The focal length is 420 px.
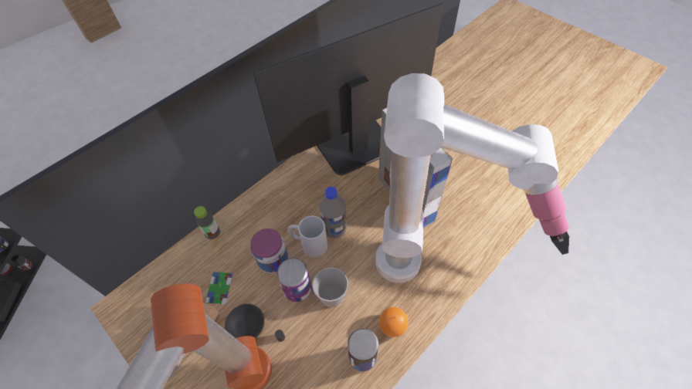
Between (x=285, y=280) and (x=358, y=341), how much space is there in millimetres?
224

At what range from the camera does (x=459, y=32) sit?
66.18 inches

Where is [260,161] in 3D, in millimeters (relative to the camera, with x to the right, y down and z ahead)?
(-324, -125, 1612)

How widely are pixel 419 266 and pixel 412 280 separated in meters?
0.04

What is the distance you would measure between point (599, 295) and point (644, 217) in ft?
1.68

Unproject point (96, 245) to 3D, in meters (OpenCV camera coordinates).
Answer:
(-0.747, 0.151, 1.268)

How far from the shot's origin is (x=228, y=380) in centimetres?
87.2

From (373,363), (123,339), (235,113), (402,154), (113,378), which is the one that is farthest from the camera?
(113,378)

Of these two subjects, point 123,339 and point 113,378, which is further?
point 113,378

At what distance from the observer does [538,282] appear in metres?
1.86

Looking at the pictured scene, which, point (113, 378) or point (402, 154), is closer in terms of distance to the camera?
point (402, 154)

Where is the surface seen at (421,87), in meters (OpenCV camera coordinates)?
(0.116, -0.165, 0.653)

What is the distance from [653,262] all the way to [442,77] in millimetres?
1312

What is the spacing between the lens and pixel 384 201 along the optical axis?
124.5 cm

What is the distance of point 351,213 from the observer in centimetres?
122.6

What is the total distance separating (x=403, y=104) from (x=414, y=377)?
1344mm

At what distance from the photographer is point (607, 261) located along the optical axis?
6.271ft

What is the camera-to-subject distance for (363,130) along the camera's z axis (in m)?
1.27

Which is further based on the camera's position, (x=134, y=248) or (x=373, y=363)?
(x=134, y=248)

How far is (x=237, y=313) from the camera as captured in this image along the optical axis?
3.465 feet

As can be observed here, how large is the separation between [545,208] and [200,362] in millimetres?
856

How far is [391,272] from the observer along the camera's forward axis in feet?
3.55

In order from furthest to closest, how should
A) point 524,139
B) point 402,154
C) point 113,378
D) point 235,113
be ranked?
1. point 113,378
2. point 235,113
3. point 524,139
4. point 402,154
